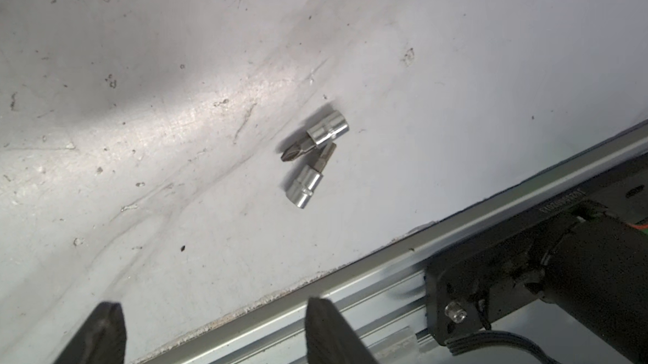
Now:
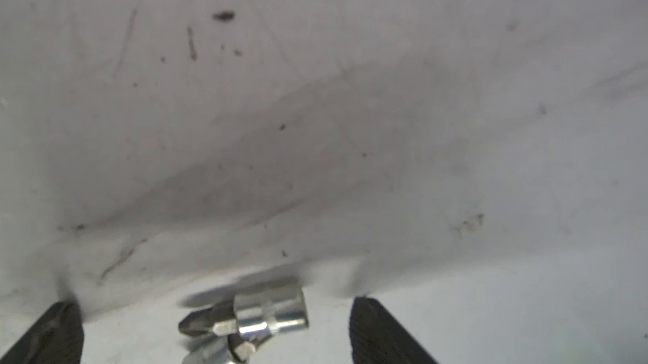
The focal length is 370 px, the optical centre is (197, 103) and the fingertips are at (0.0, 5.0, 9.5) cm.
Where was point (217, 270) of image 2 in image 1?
[293, 118]
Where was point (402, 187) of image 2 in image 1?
[370, 39]
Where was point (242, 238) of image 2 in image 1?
[303, 91]
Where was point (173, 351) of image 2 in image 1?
[277, 194]
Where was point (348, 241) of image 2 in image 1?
[354, 80]
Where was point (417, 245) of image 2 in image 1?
[388, 76]
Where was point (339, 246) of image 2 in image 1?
[351, 85]
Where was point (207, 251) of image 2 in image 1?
[287, 104]
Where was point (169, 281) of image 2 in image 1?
[270, 132]
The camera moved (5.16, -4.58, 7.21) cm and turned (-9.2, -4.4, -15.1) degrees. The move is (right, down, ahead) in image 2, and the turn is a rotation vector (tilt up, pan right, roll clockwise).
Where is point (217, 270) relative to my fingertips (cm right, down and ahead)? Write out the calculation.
Same point in image 1: (293, 118)
Lens distortion: small
Without the rotation = (293, 118) rotated by (9.2, 4.4, 15.1) degrees = (324, 88)
Shift in y = 88 − 270 = -182 px
Pixels from centre = 88 − 103 = -15 px
Depth = (focal length × move down − pixels from centre × move ahead) ÷ shift = (370 × (-4.58) − (-15) × 7.21) ÷ (-182) = (-1694.6 − (-108.15)) ÷ (-182) = -1586.45 ÷ (-182) = 8.7 cm
Right of the camera ≈ 0.5 cm
Down from the camera ≈ 3.7 cm
From the fingertips = (right, down, depth) − fingertips = (0.5, 3.7, 8.7) − (0.0, 5.0, 9.5) = (0.5, -1.3, -0.8) cm
Would the fingertips close on that exact spot? maybe
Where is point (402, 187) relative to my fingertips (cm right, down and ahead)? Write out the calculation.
Same point in image 1: (370, 39)
Lens distortion: small, but non-square pixels can throw off triangulation
Estimated depth ≈ 7.9 cm
Right of the camera = (x − centre x) × depth ÷ focal length = (402 − 197) × 7.9 ÷ 370 = 4.4 cm
Down from the camera = (y − centre y) × depth ÷ focal length = (187 − 103) × 7.9 ÷ 370 = 1.8 cm
From the fingertips = (right, down, depth) − fingertips = (4.4, 1.8, 7.9) − (0.0, 5.0, 9.5) = (4.4, -3.2, -1.6) cm
Would the fingertips close on that exact spot? no
